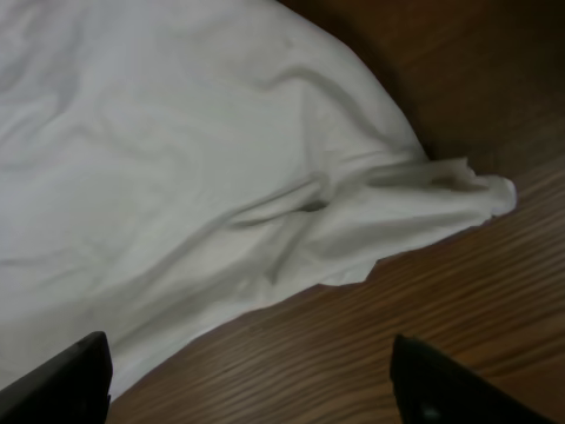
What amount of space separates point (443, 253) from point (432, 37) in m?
0.154

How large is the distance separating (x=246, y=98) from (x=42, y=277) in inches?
9.59

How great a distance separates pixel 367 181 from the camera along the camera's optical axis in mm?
284

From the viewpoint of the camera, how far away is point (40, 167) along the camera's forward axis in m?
0.296

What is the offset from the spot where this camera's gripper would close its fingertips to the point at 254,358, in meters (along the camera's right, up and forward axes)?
(-0.019, -0.096, 0.245)

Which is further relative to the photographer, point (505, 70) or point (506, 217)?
point (506, 217)

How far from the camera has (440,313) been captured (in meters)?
0.312

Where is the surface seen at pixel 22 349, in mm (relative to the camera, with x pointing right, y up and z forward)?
(-256, -135, 358)

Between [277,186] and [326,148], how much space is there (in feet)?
0.150

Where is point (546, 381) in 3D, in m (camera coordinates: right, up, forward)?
(0.215, -0.138, 0.323)

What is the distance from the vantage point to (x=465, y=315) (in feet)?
1.019

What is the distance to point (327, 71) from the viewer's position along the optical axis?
25.5 centimetres

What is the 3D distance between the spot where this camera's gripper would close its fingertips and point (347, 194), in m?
0.205

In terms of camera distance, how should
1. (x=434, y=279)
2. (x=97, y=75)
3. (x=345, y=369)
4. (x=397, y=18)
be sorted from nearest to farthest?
1. (x=397, y=18)
2. (x=97, y=75)
3. (x=434, y=279)
4. (x=345, y=369)

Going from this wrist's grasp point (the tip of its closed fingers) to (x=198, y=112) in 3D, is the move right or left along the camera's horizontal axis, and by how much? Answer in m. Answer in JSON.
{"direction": "left", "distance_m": 0.055}

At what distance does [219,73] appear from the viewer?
26.4cm

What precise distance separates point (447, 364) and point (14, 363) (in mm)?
434

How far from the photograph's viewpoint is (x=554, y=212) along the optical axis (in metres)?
0.281

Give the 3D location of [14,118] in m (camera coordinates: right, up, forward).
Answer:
(-0.210, 0.073, 0.284)

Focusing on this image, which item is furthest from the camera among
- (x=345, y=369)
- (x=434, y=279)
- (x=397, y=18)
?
(x=345, y=369)

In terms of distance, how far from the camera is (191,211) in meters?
0.299

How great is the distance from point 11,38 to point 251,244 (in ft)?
0.776

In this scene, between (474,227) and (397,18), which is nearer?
(397,18)

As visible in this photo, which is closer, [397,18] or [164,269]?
[397,18]

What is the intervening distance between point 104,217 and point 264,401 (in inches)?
8.67

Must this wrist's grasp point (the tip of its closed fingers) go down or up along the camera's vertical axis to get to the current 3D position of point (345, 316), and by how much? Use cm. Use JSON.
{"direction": "down", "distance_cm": 5.2}

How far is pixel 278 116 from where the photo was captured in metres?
0.272
